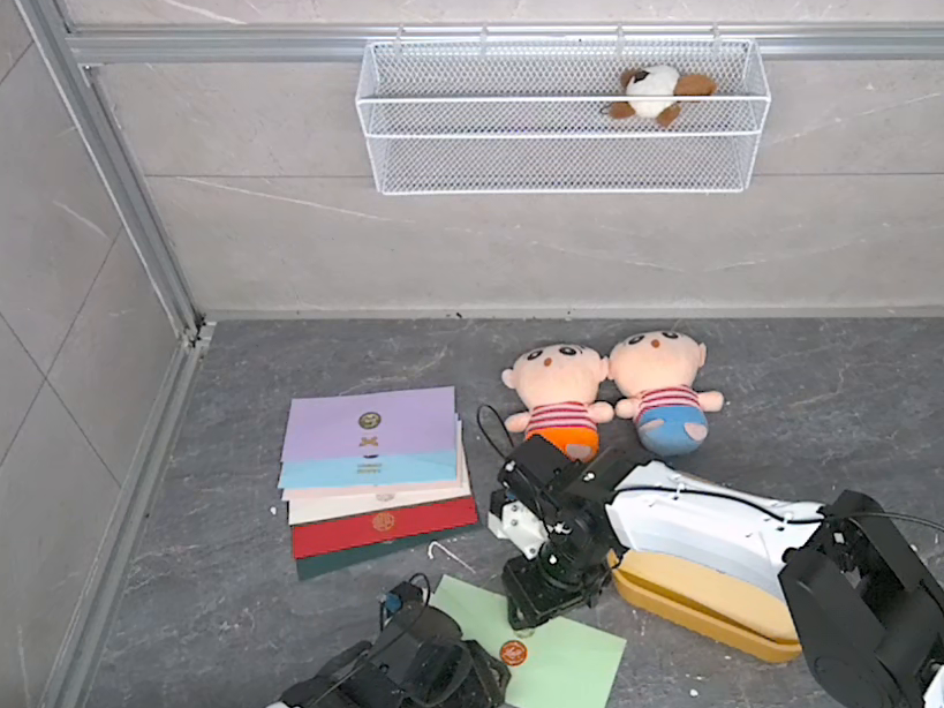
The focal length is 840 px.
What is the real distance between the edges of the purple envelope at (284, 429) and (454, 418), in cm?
22.3
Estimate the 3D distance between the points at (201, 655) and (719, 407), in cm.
66.4
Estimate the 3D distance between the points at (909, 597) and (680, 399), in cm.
49.6
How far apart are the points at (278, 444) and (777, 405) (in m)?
0.66
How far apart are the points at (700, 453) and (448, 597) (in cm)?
35.6
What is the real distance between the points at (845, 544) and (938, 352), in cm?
70.3
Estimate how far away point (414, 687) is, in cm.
68.8
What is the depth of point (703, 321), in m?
1.23
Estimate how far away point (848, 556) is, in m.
0.60
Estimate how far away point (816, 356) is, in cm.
119.1
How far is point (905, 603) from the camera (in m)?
0.57
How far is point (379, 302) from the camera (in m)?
1.26
